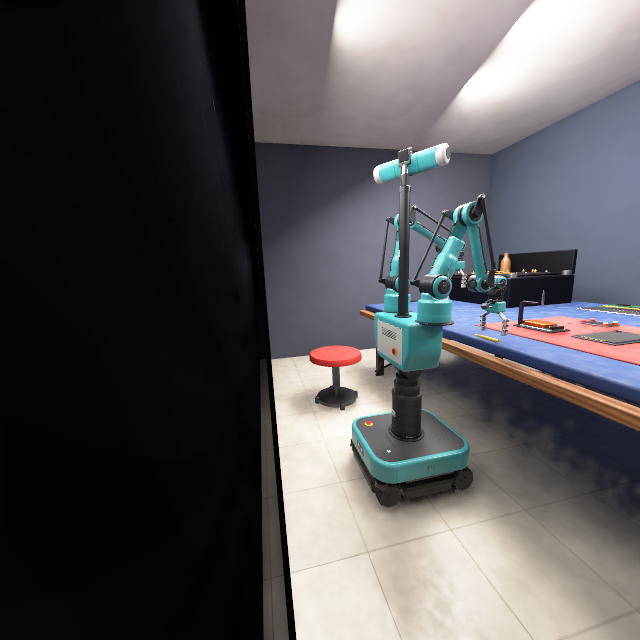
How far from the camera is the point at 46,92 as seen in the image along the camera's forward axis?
4.44 inches

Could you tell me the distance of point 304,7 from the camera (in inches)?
63.59

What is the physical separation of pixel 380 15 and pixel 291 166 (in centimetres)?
184.5

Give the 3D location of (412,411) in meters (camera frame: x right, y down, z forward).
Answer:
(0.494, 0.489, 1.462)

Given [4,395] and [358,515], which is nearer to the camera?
[4,395]

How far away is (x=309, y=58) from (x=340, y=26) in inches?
13.00

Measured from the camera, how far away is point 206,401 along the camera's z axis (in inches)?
13.93

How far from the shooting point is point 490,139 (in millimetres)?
3449

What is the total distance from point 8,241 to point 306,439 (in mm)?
2036

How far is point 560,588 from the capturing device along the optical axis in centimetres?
99.2

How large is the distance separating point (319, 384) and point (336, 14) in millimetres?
2800

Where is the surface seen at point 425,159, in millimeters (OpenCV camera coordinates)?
(481, -731, 1246)

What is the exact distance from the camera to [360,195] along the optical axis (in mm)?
3625

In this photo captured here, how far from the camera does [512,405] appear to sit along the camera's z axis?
2.270 meters

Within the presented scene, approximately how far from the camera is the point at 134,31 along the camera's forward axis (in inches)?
8.36

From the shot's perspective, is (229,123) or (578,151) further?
(578,151)

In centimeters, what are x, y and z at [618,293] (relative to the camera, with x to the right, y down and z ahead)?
(290.8, -25.8, 266.4)

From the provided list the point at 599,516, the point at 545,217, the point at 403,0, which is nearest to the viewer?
the point at 599,516

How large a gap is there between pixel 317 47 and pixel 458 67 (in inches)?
45.06

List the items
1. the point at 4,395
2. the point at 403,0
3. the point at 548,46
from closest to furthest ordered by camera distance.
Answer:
the point at 4,395 → the point at 403,0 → the point at 548,46

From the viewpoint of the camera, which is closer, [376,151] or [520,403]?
[520,403]

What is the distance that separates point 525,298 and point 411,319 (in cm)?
167.0

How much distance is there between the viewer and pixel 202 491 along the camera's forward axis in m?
0.300
